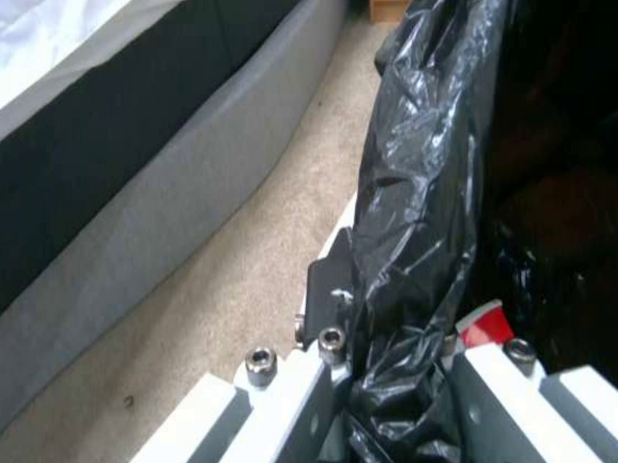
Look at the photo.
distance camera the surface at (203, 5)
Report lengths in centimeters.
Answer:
Around 57.1 cm.
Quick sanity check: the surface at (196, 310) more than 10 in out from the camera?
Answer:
Yep
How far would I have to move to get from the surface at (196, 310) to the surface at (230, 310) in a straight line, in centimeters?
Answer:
approx 6.2 cm
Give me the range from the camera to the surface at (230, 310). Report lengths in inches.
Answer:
The surface at (230, 310) sits about 22.9 in away.
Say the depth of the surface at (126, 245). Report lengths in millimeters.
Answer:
It's about 571 mm away.
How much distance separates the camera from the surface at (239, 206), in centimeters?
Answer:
Its depth is about 73.6 cm.
